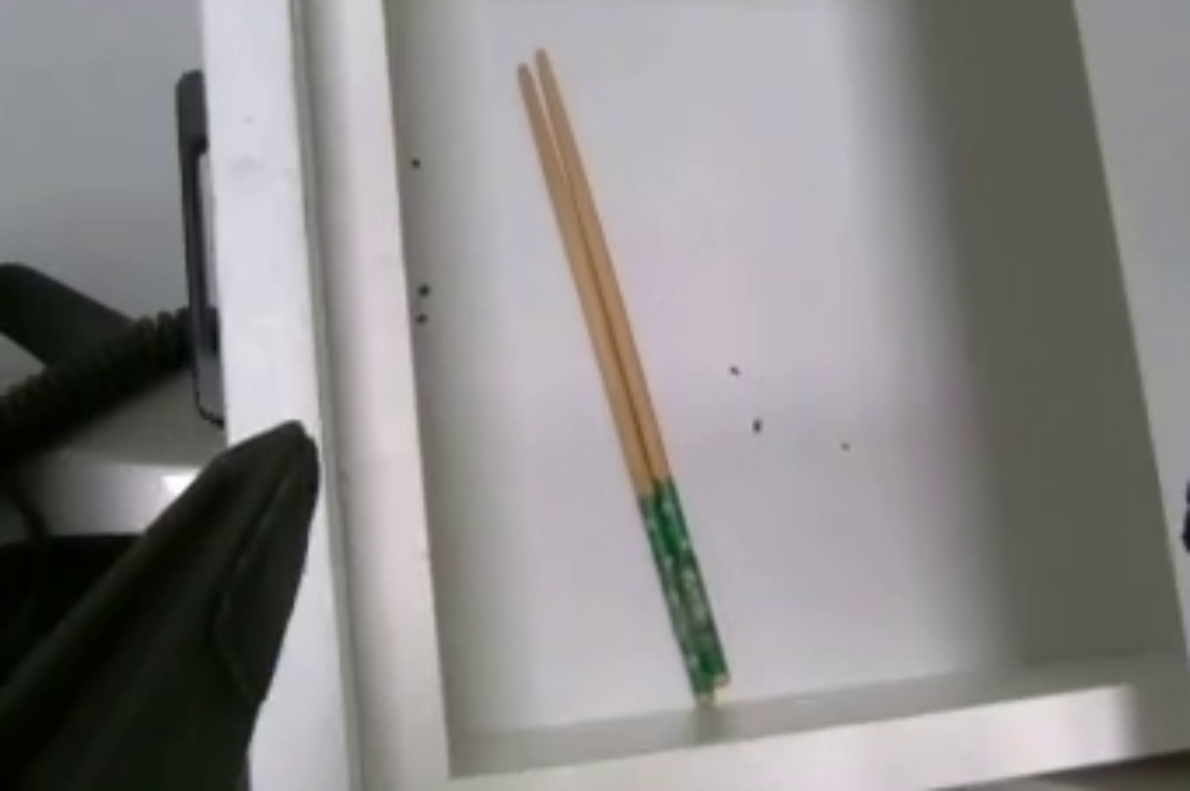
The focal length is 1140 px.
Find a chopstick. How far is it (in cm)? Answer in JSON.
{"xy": [540, 99], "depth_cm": 40.6}
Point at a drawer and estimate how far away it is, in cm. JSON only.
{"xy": [799, 15], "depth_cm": 42.4}
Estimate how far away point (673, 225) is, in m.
0.406
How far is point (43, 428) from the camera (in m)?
0.480
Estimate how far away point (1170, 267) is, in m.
0.227
